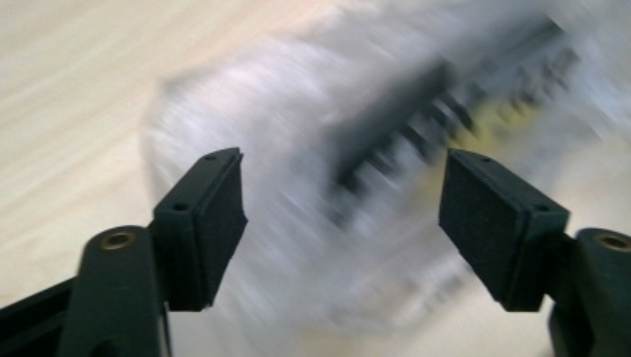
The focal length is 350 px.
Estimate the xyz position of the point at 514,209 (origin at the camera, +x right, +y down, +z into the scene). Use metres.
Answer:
(0.043, 0.007, 0.074)

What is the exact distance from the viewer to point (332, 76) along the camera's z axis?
0.266 meters

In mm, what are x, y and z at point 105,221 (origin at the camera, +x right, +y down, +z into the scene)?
(-140, 28, 233)

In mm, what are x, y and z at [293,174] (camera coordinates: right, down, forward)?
(-15, -3, 244)

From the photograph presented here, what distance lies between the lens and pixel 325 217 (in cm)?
23.6

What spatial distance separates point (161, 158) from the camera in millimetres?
246

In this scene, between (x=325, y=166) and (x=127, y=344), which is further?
(x=325, y=166)

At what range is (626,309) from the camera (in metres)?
0.053

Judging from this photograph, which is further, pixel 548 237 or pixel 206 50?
pixel 206 50

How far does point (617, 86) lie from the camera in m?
0.269

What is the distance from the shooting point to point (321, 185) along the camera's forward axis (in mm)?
242

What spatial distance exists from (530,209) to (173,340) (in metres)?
0.214

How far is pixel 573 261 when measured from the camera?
6.7 cm

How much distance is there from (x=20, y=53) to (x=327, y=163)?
9.81 inches

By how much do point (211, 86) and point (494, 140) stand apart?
0.210 metres

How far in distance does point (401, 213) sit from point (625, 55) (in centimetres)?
23.2

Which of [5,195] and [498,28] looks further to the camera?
[498,28]

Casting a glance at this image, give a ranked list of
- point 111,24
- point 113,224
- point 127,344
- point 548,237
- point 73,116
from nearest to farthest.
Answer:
1. point 127,344
2. point 548,237
3. point 113,224
4. point 73,116
5. point 111,24

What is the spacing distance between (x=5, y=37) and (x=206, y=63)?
0.515ft

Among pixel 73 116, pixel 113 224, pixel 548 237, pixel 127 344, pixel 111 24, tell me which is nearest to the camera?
pixel 127 344

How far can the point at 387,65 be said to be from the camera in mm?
269

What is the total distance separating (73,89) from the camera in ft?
0.849

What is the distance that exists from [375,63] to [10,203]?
27.5 cm
